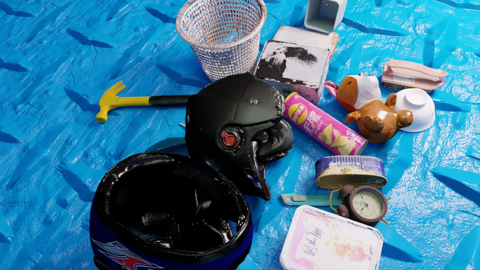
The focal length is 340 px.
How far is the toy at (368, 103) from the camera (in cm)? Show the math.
Edge pixels: (328, 80), (382, 142)
True size parallel to the image plane ≈ 19.4 cm
Apparent size = √((382 - 328)² + (142 - 80)²) = 82 px
Distance = focal length · true size / apparent size = 340 · 19.4 / 82 = 80.4 cm
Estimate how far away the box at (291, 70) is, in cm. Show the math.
Edge pixels: (305, 28), (284, 96)
True size parallel to the image plane ≈ 19.4 cm
Apparent size = √((305 - 284)² + (96 - 28)²) = 71 px
Distance = focal length · true size / apparent size = 340 · 19.4 / 71 = 92.9 cm
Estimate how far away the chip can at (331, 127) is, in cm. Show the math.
Edge pixels: (284, 102), (361, 153)
True size parallel to the image plane ≈ 21.9 cm
Apparent size = √((361 - 284)² + (153 - 102)²) = 92 px
Distance = focal length · true size / apparent size = 340 · 21.9 / 92 = 80.9 cm
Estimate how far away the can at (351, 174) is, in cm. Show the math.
Edge pixels: (315, 173), (384, 171)
True size parallel to the image plane ≈ 15.0 cm
Apparent size = √((384 - 315)² + (173 - 171)²) = 69 px
Distance = focal length · true size / apparent size = 340 · 15.0 / 69 = 73.9 cm
